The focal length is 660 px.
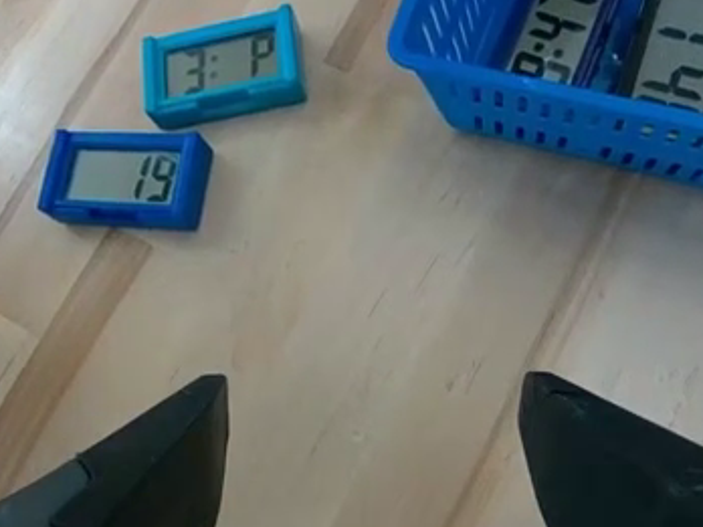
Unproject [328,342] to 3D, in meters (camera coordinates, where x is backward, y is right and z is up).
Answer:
(-0.230, -0.009, -0.028)

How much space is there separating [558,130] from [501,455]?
0.104 m

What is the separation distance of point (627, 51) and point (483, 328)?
0.343ft

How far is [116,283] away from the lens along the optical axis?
25.0 centimetres

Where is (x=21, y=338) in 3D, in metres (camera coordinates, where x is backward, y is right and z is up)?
(-0.251, -0.131, -0.029)

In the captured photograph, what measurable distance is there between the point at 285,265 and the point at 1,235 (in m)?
0.125

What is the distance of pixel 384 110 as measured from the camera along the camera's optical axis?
9.91 inches

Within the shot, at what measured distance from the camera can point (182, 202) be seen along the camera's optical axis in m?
0.239

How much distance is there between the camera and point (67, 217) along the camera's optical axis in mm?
251

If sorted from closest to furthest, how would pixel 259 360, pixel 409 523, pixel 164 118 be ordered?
pixel 409 523
pixel 259 360
pixel 164 118

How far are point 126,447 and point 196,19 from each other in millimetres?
243

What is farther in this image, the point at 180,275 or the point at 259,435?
the point at 180,275

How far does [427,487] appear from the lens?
211mm

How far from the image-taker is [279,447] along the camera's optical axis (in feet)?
0.729

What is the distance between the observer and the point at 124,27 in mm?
285

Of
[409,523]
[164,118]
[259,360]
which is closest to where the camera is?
[409,523]

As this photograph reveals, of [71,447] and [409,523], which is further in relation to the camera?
[71,447]

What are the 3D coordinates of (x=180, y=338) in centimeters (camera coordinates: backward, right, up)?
(-23.9, -6.4, -2.8)

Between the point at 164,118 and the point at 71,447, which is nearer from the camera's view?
the point at 71,447

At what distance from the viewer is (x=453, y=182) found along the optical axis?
0.239 m

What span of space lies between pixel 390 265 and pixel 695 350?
0.332 feet

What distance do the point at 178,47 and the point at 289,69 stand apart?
0.163 ft

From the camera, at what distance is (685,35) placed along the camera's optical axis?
0.699 feet
